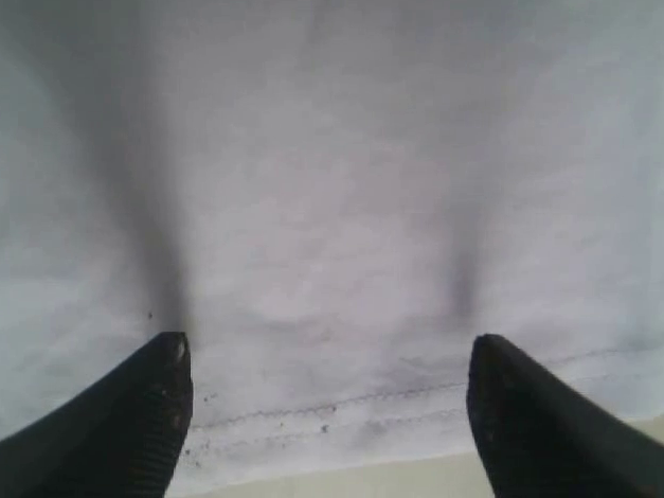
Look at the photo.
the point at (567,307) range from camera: 14.0 centimeters
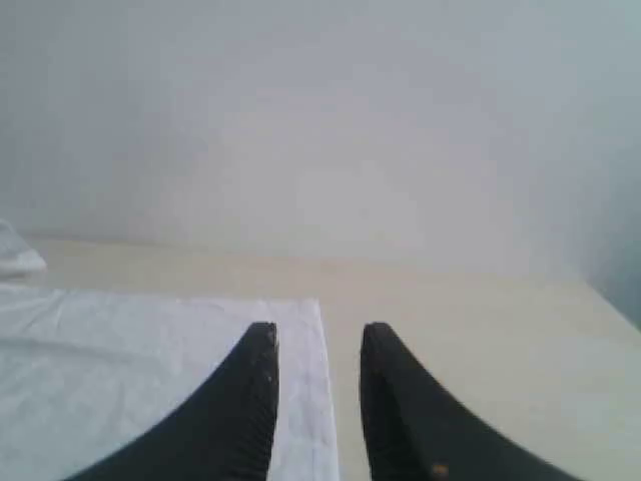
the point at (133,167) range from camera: 66.6 centimeters
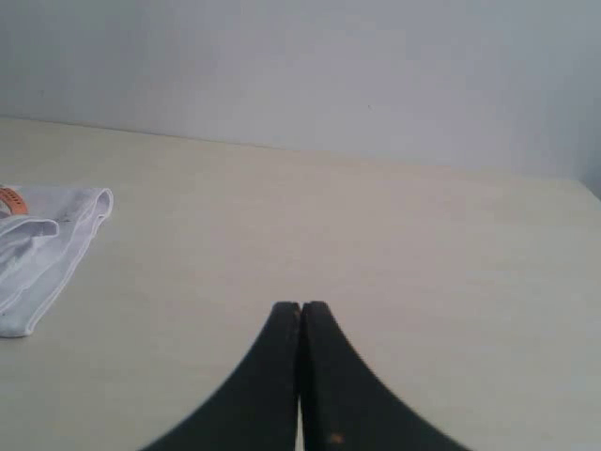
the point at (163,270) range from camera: 42.1 centimeters
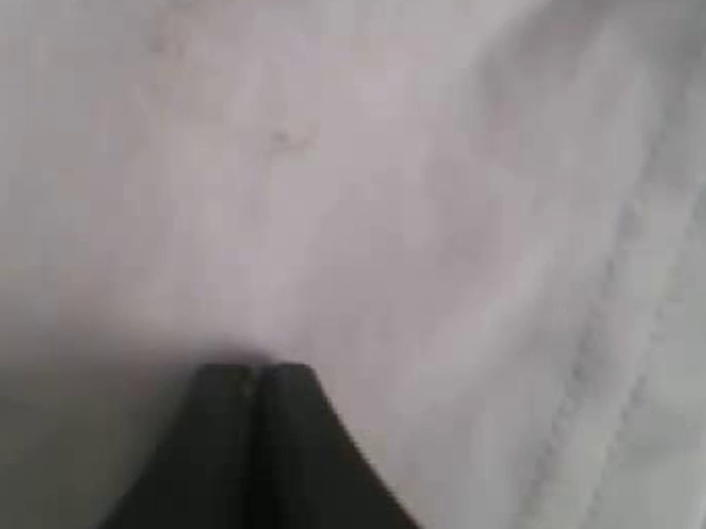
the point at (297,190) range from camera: 11.8 centimeters
